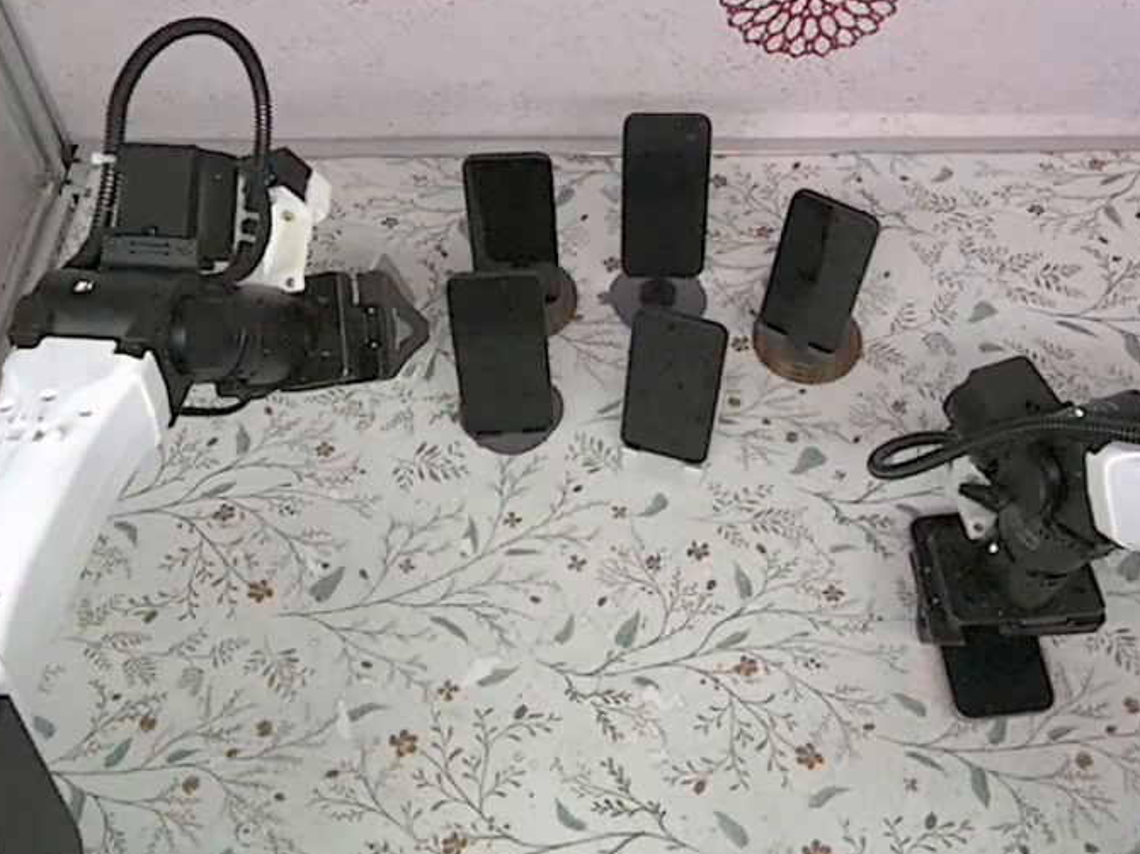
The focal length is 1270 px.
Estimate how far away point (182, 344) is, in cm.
59.7
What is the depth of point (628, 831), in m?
0.839
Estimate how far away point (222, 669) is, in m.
0.910
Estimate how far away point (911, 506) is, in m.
0.991
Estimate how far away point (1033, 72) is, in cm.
124.2
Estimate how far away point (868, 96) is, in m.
1.260
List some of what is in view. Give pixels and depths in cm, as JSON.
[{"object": "grey round stand", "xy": [676, 293], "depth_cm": 112.1}, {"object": "black phone", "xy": [667, 170], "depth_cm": 102.1}]
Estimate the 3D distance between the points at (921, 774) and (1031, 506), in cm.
26.7
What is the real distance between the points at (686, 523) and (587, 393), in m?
0.141
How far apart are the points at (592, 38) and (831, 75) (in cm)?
23.8
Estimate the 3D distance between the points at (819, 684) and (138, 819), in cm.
47.3
